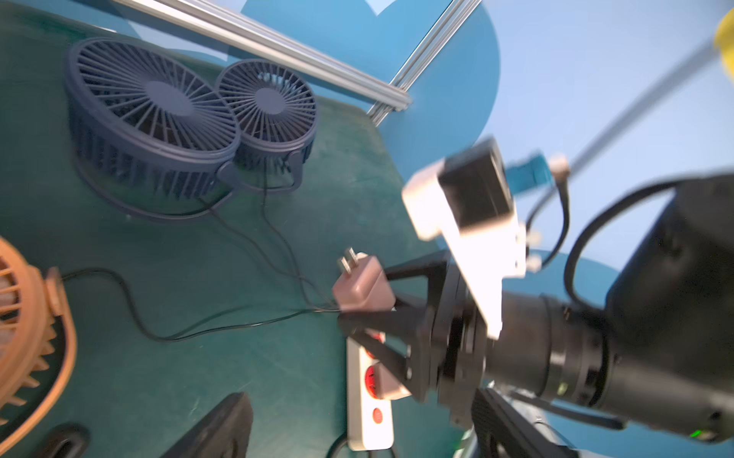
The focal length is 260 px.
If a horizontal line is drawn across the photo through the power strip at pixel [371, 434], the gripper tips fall above it.
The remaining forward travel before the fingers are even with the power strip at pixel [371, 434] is 10.6 centimeters.
